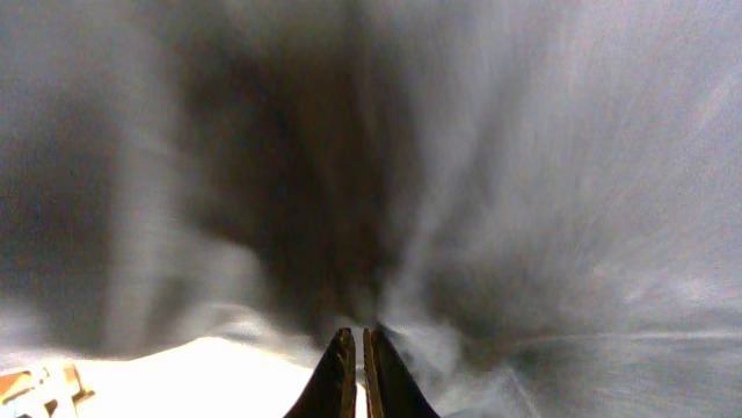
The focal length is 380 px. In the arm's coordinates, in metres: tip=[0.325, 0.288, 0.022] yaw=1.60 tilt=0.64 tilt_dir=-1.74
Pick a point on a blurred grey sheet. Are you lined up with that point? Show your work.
Blurred grey sheet: at (522, 174)
Going straight down, the gripper lands at: (409, 309)
Gap right in the picture ≈ 0.026 m
Gap up in the picture ≈ 0.044 m
Picture right, in the arm's axes = (cos(yaw), sin(yaw)) = (cos(1.60), sin(1.60)) = (-0.029, 1.000)
Picture up, in the arm's axes = (-sin(yaw), cos(yaw)) = (-1.000, -0.029)
Move = gap right × picture right + gap up × picture up = 0.026 × (-0.029, 1.000) + 0.044 × (-1.000, -0.029) = (-0.045, 0.025) m
Target = tip + move = (0.325, 0.288) + (-0.045, 0.025) = (0.280, 0.313) m
Distance to move = √((-0.045)² + 0.025²) = 0.051 m
Lined up (within 0.02 m)? 0.051 ≥ 0.02, so no
